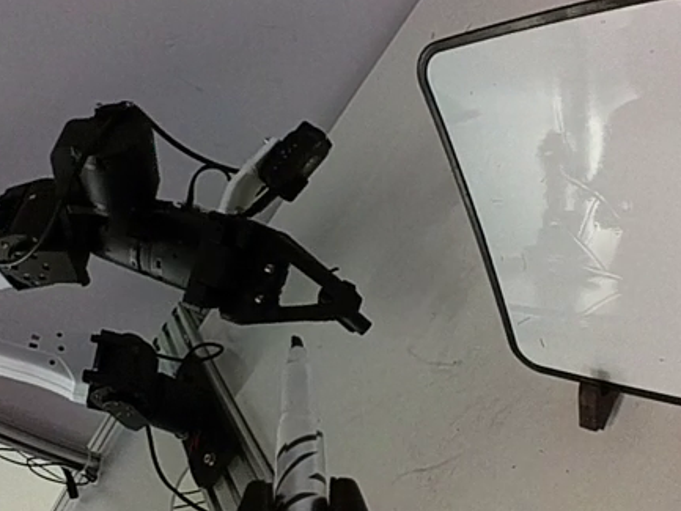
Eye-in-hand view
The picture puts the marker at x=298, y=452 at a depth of 10 centimetres.
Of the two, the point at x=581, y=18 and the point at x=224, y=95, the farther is the point at x=224, y=95.
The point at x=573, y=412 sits 32 centimetres from the camera.
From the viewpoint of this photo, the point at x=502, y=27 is 21 centimetres away.
